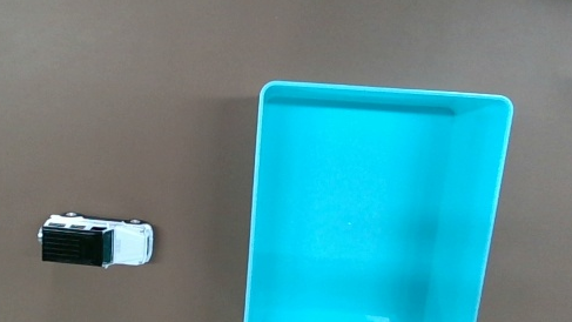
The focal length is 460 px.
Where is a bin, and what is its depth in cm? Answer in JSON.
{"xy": [466, 228], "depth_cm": 49.2}
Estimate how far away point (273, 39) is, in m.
0.517
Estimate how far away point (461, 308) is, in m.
0.494
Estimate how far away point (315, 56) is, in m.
0.519
